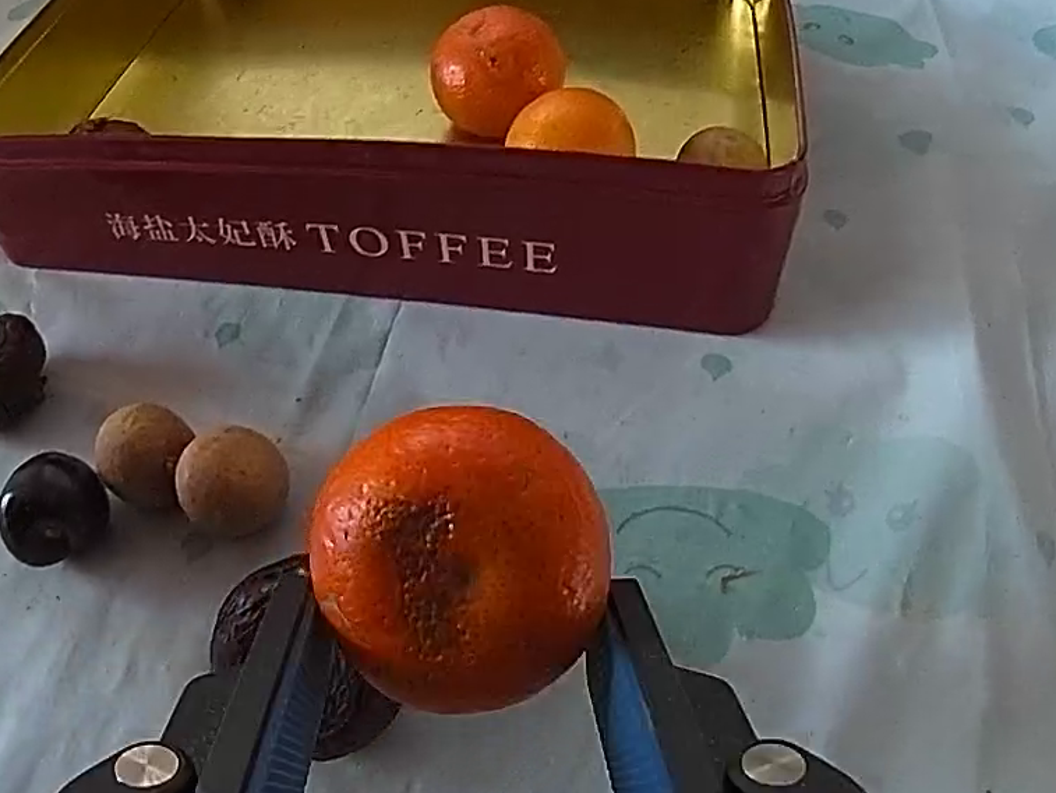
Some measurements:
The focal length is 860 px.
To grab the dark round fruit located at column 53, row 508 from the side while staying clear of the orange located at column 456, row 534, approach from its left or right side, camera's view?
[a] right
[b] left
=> b
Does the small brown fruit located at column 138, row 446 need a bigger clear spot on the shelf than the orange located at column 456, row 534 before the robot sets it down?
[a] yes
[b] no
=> b
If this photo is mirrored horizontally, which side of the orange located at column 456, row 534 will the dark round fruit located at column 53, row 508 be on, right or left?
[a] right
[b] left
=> a
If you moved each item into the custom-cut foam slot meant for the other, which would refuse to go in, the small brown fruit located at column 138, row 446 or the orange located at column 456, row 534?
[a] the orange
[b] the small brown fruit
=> a
